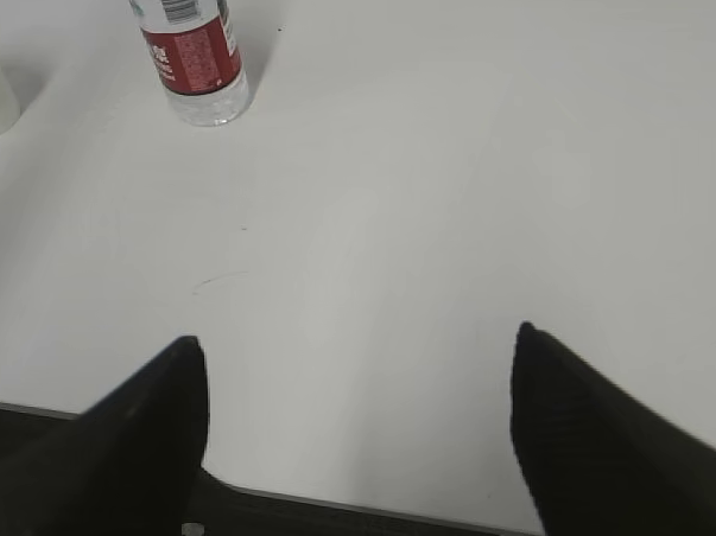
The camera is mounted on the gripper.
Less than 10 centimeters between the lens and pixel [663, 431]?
Yep.

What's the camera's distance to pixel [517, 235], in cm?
38.4 centimeters.

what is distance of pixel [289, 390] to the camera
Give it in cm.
33.5 centimeters.

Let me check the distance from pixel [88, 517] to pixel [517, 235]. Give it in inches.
13.6 inches.

